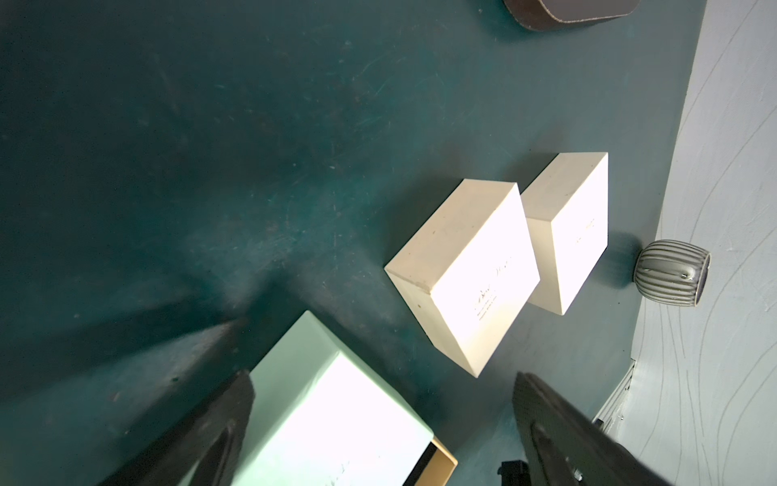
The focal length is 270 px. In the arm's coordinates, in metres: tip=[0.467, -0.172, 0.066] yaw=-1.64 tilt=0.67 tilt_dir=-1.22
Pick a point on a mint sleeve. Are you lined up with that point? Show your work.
Mint sleeve: at (336, 399)
Where the gripper would land if lowered straight down: (362, 364)
Error right in the picture ≈ -0.012 m
Error up in the picture ≈ -0.009 m
Picture right, in the arm's axes = (cos(yaw), sin(yaw)) = (cos(-1.64), sin(-1.64)) = (-0.069, -0.998)
Picture up, in the arm's axes = (-sin(yaw), cos(yaw)) = (0.998, -0.069)
Move = error right × picture right + error up × picture up = -0.012 × (-0.069, -0.998) + (-0.009) × (0.998, -0.069) = (-0.008, 0.013) m
Target = tip + move = (0.467, -0.172) + (-0.008, 0.013) = (0.459, -0.159) m
Distance to move = √((-0.008)² + 0.013²) = 0.015 m
Lined up (within 0.02 m)? 0.015 < 0.02, so yes
